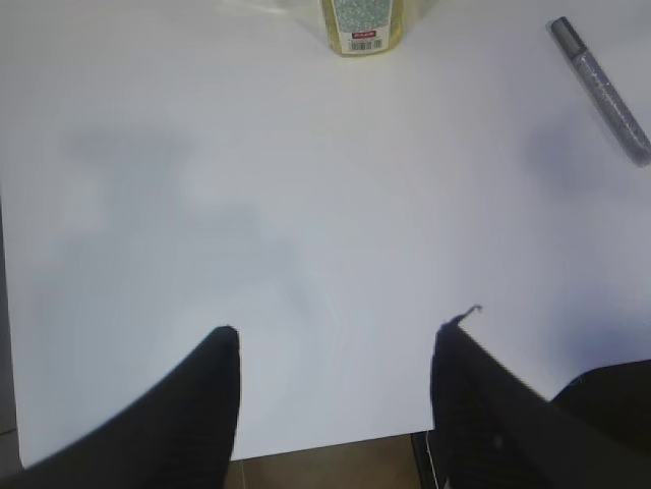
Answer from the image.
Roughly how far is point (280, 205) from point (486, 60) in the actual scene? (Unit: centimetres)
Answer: 20.2
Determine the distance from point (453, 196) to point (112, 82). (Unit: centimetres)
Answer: 30.3
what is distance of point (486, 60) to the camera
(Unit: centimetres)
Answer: 40.3
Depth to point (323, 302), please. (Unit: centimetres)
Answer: 38.8
